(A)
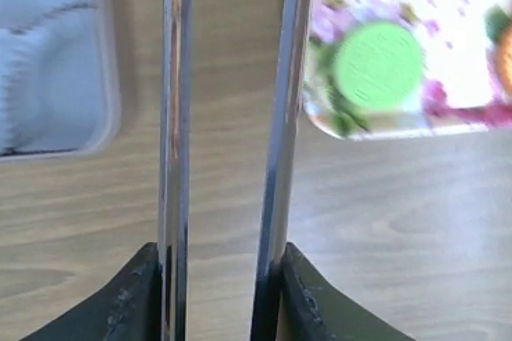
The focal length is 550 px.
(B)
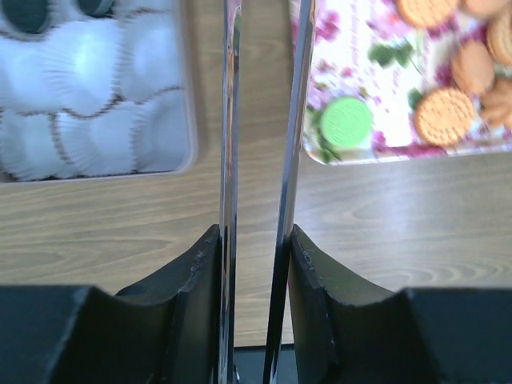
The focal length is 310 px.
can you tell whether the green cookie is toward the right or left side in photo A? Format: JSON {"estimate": "right"}
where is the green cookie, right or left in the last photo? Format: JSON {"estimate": "right"}
